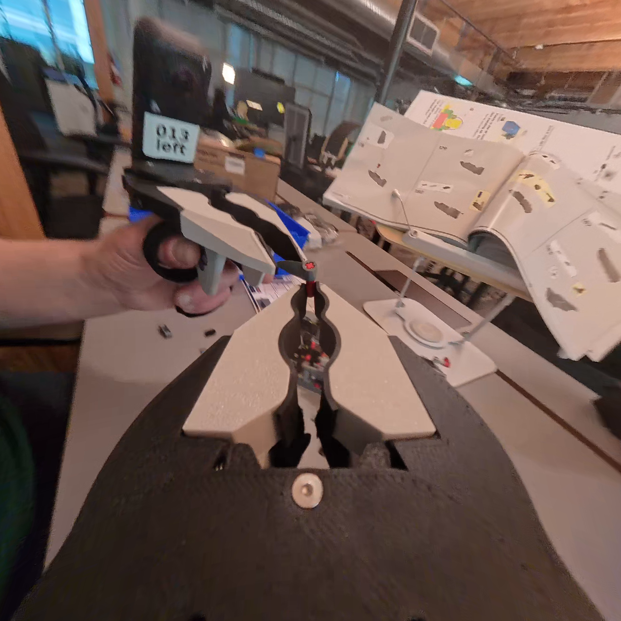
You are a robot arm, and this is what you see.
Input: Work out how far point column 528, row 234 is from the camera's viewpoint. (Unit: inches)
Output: Roughly 13.0 inches from the viewpoint.
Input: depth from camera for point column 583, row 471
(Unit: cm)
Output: Approximately 33.2 centimetres.
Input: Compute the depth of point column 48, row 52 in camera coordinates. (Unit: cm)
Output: The camera is 371.5 centimetres from point column 48, row 52.
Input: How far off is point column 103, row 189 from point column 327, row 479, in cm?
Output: Estimated: 137.8 centimetres.
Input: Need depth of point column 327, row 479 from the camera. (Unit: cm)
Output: 5.1 centimetres, roughly.
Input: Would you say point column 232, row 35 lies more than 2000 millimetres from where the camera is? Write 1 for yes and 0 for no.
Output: 1
